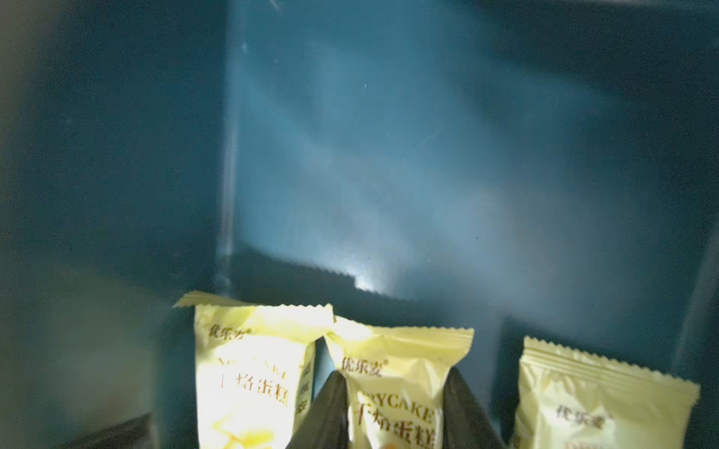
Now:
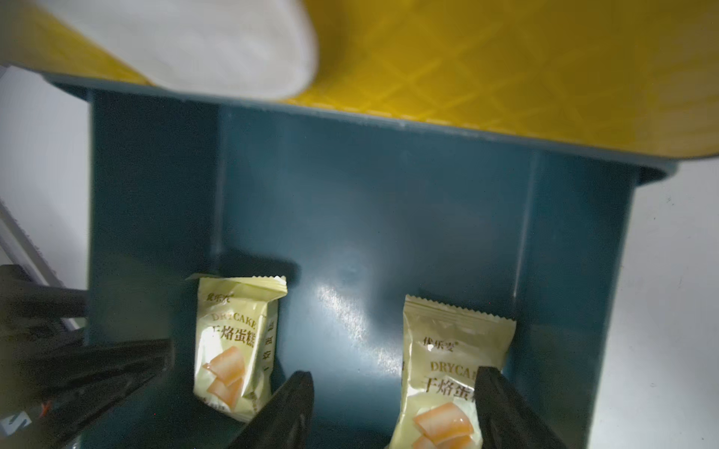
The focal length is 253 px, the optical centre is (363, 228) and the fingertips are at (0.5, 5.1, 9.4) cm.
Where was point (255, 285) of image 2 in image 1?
[284, 317]
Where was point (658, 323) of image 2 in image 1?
out of view
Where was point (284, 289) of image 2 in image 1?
[331, 323]
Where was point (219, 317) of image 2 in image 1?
[230, 362]
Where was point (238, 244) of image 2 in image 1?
[257, 241]
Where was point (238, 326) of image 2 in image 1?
[260, 375]
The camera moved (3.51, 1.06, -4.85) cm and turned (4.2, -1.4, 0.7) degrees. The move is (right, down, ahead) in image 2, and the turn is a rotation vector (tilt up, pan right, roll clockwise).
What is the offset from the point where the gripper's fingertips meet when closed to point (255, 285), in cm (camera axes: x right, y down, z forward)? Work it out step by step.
Same point in image 1: (284, 317)
Lens distortion: small
Without the rotation = (284, 317) rotated by (-4.2, 1.4, -0.7) degrees = (290, 339)
Disparity in y = 339 - 285 = 54 px
Pixels from centre = 339 - 228 = 111 px
Depth = (focal length · move down - pixels from centre · move ahead) / disparity = (253 · 1.06 - 111 · (-4.85)) / 54 = (268.18 - (-538.35)) / 54 = 806.53 / 54 = 14.9 cm
Right of the camera ≈ -6.4 cm
Down from the camera ≈ 3.1 cm
Offset = (right, down, depth) - fingertips = (-6.4, 3.1, 14.9) - (0.5, 5.1, 9.4) = (-6.9, -2.0, 5.5) cm
Between the fingers? no
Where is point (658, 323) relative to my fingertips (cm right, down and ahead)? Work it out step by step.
Same point in image 1: out of view, so can't triangulate
Estimated depth ≈ 18.1 cm
Right of the camera ≈ 21.2 cm
Down from the camera ≈ 6.4 cm
Offset = (right, down, depth) - fingertips = (21.2, 6.4, 18.1) - (0.5, 5.1, 9.4) = (20.7, 1.3, 8.7) cm
Between the fingers? no
